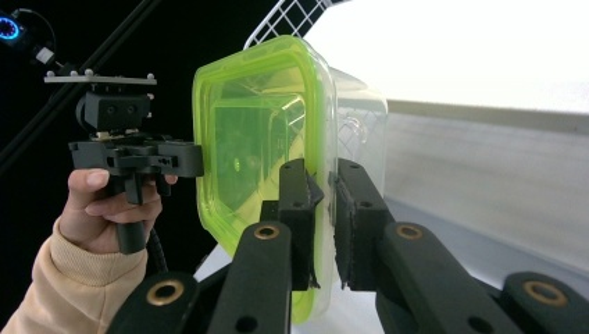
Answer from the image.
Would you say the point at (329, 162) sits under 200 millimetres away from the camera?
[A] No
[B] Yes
[B]
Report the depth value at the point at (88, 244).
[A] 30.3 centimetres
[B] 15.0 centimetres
[A]
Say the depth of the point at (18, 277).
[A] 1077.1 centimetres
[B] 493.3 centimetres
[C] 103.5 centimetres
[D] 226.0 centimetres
[C]
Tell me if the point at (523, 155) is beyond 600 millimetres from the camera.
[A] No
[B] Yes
[A]
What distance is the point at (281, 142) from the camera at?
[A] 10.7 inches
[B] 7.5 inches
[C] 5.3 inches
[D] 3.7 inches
[B]
